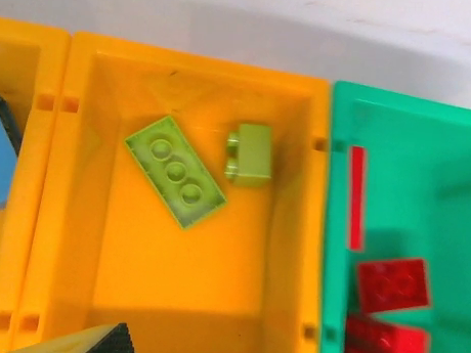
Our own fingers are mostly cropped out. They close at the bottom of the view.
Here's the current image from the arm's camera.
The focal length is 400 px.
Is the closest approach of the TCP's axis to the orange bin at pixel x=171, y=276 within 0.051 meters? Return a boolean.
False
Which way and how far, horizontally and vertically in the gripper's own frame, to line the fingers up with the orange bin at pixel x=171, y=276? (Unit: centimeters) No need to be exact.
The in-plane displacement from the gripper axis to the orange bin at pixel x=171, y=276 amounts to 8 centimeters left and 8 centimeters down.
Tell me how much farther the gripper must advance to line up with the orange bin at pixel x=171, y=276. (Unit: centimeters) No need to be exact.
The approach depth from the fingertips to the orange bin at pixel x=171, y=276 is about 12 centimeters.
